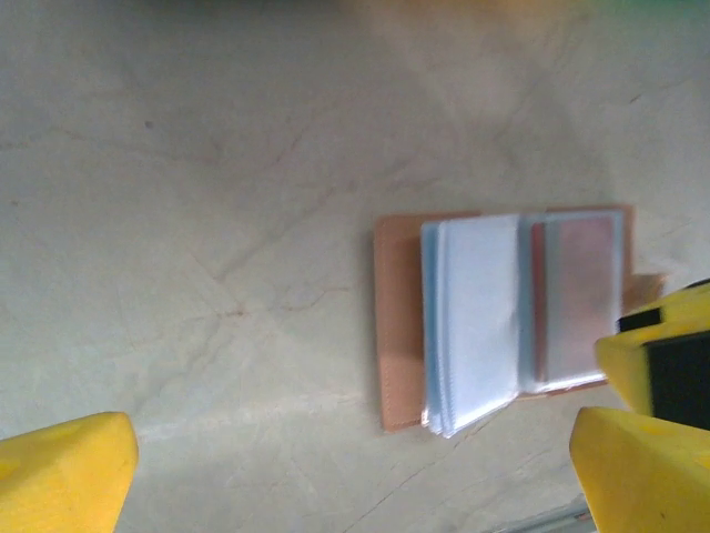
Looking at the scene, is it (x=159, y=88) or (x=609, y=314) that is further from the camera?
(x=609, y=314)

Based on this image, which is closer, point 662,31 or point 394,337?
point 394,337

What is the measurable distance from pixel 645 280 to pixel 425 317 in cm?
16.0

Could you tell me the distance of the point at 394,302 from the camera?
211 millimetres

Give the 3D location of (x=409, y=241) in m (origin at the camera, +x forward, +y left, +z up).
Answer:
(0.212, -0.030, 0.013)

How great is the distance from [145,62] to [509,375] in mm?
221

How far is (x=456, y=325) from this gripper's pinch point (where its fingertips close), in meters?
0.11

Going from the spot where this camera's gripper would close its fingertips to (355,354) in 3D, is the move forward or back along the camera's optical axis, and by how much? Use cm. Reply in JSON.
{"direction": "forward", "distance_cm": 12.1}

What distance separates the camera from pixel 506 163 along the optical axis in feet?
0.74

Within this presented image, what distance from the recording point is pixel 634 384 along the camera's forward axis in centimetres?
17.4

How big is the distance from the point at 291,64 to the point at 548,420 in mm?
234

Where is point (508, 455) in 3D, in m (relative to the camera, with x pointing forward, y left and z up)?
(0.245, -0.090, -0.106)

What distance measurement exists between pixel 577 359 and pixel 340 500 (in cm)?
14.8

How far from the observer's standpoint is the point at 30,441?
76 mm

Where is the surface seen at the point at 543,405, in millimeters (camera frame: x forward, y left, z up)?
(248, -111, -79)

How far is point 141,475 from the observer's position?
191mm

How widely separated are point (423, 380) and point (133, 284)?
0.14 meters

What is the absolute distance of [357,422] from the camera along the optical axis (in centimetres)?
21.7

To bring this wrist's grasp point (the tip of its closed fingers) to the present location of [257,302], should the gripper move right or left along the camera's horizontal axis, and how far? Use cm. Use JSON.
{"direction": "left", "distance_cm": 4.2}

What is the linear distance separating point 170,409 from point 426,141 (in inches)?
6.77

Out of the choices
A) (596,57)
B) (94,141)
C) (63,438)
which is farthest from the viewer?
(596,57)

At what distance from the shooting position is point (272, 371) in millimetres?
203

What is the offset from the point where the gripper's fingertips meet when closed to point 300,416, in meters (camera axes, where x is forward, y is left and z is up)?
(0.116, 0.024, -0.036)

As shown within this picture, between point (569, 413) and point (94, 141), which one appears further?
point (569, 413)

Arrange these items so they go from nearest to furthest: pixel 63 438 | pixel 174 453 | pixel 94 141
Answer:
pixel 63 438 → pixel 94 141 → pixel 174 453

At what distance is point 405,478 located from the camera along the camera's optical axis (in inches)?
8.96

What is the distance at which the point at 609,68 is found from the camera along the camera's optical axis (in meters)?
0.24
